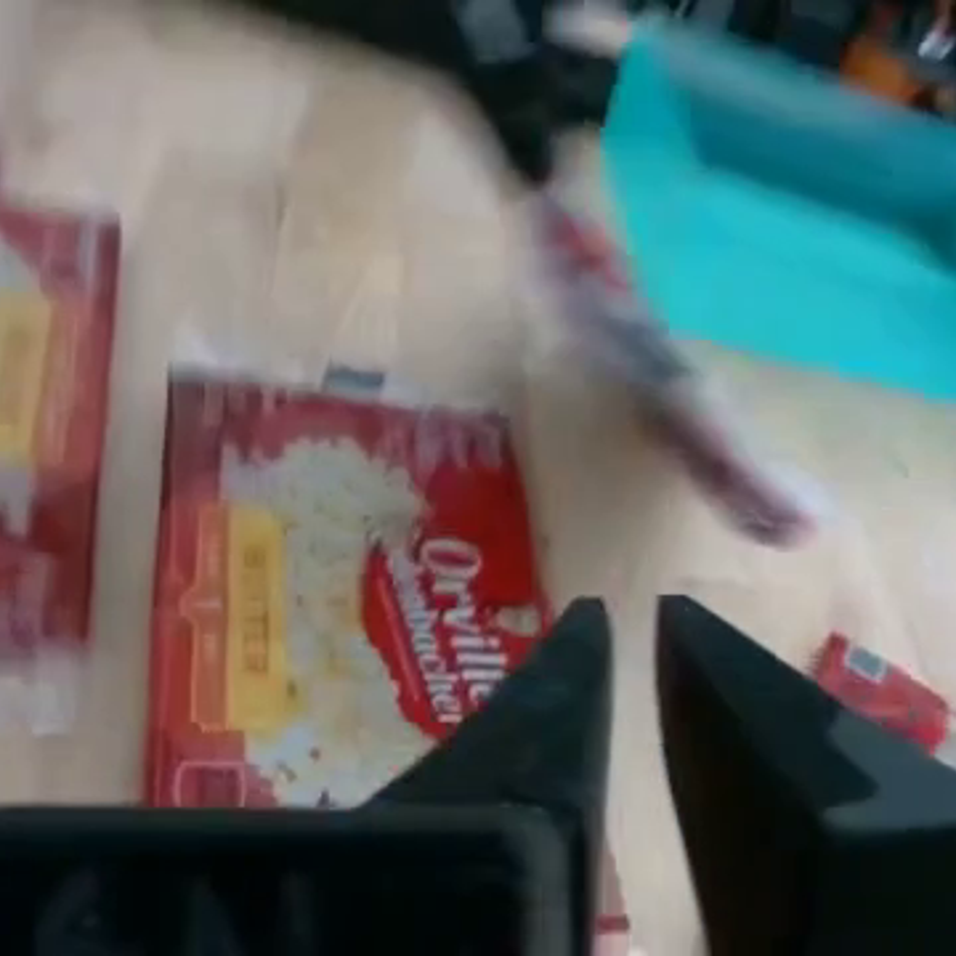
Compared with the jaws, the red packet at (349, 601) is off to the left.
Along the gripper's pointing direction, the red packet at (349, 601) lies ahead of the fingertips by 0.098 m.
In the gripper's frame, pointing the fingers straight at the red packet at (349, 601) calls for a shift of 0.061 m left and 0.050 m down.
